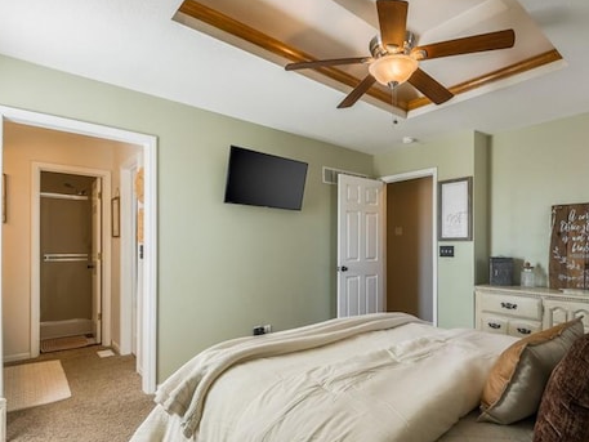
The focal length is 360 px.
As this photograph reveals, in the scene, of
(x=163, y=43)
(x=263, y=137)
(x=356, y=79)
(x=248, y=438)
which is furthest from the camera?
(x=263, y=137)

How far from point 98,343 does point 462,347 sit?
4382 mm

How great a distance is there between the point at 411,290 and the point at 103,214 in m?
4.30

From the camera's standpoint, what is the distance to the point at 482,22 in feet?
7.16

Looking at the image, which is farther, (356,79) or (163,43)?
(356,79)

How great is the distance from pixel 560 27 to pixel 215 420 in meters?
2.59

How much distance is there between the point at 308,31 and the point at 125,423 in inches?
114

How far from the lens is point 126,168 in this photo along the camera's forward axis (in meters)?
4.11

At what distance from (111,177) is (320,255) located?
8.86ft

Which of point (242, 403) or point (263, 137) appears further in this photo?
point (263, 137)

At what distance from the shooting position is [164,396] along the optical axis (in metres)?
1.50

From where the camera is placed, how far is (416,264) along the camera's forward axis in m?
5.22

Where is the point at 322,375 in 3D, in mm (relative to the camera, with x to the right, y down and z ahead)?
(113, 595, 1333)

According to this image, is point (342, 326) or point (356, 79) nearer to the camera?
point (342, 326)

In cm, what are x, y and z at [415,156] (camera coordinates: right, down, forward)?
(145, -75, 418)

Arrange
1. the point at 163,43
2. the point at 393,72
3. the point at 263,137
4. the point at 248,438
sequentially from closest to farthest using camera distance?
1. the point at 248,438
2. the point at 393,72
3. the point at 163,43
4. the point at 263,137

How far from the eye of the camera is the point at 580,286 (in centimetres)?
292

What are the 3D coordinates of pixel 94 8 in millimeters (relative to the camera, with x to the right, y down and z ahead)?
(-1019, -1092, 2024)

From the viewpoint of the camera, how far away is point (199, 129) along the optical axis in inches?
131

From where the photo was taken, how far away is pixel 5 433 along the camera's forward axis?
2294 millimetres

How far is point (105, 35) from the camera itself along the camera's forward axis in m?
2.28

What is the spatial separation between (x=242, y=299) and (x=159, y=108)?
183 cm

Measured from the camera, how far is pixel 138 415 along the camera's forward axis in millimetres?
2574
